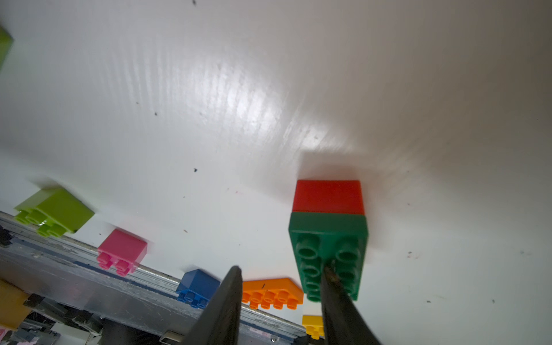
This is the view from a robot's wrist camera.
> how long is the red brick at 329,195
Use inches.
1.2 in
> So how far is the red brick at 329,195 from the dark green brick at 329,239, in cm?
2.0 cm
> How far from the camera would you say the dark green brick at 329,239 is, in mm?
80 mm
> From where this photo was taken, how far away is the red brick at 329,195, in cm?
9.2 cm
